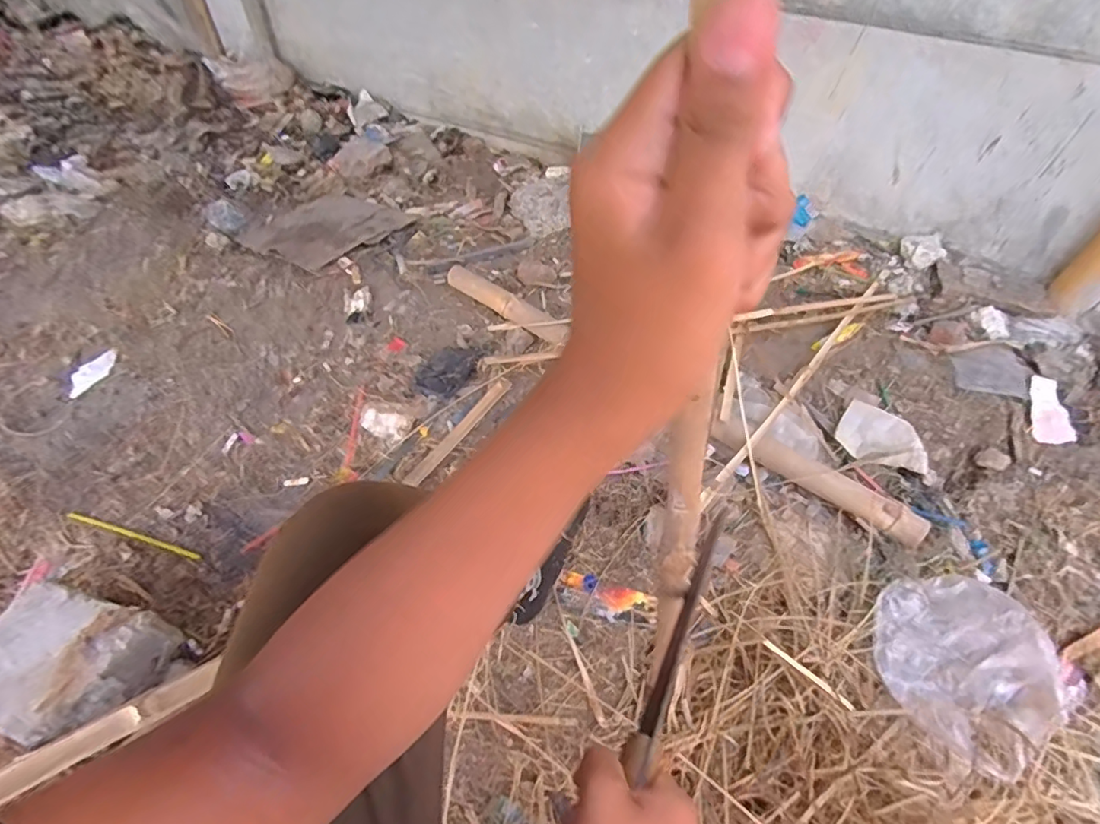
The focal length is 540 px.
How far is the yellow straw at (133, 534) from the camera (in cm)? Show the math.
Edges: (67, 514), (202, 558)
Real span ≈ 21.9 cm
Span in pixels = sqrt((202 - 67)^2 + (558 - 514)^2) = 142 px
Depth = focal length * real span / span in pixels = 540 * 21.9 / 142 = 83.3 cm
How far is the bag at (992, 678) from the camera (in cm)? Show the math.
Edges: (886, 586), (1045, 744)
Real span ≈ 27.1 cm
Span in pixels = sqrt((1045 - 886)^2 + (744 - 586)^2) = 224 px
Depth = focal length * real span / span in pixels = 540 * 27.1 / 224 = 65.3 cm
